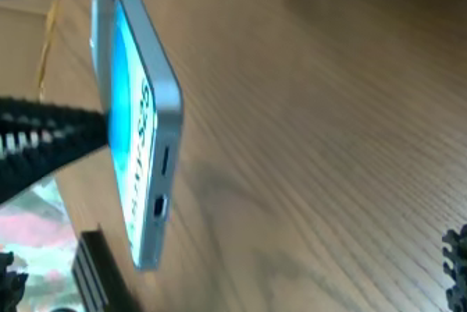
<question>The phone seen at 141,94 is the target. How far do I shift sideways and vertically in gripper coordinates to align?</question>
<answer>left by 0.8in / up by 1.0in</answer>
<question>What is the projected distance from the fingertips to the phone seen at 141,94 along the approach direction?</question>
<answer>about 1.6in</answer>
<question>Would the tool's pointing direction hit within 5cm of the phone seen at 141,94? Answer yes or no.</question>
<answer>yes</answer>
